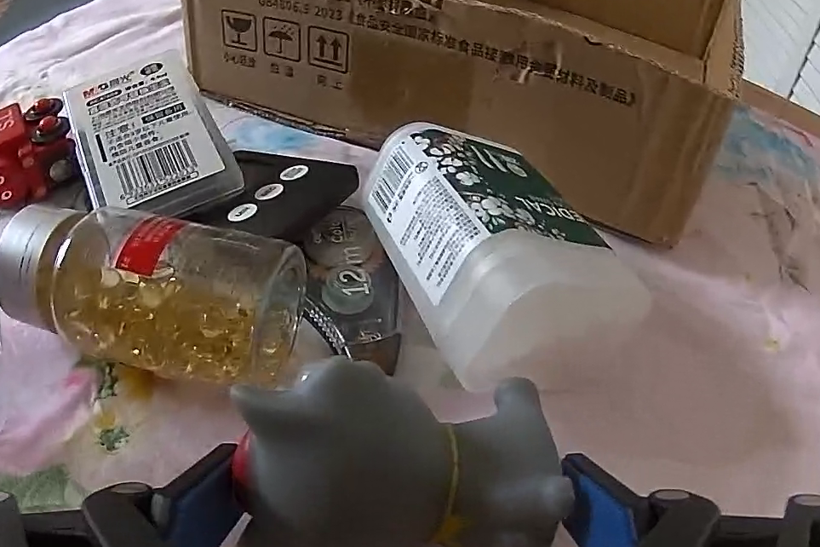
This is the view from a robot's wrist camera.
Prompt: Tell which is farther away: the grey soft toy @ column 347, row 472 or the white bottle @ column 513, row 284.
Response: The white bottle

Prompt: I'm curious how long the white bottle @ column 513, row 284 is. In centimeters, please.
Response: 9.8cm

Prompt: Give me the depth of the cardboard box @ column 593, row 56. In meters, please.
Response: 0.207m

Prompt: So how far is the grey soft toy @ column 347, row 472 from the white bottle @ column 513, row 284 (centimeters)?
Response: 7.1cm

